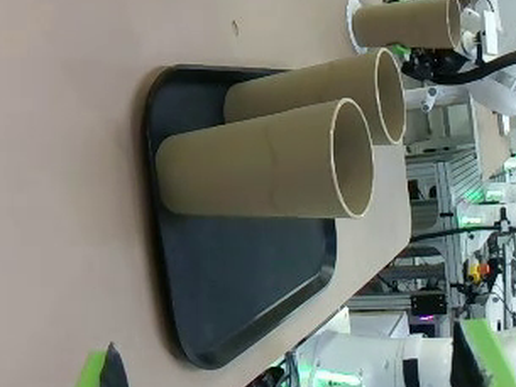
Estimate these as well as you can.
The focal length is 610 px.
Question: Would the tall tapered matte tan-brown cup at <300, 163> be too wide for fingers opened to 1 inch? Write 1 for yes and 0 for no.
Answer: 1

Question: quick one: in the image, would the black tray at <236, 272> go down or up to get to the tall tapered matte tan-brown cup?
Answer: Up.

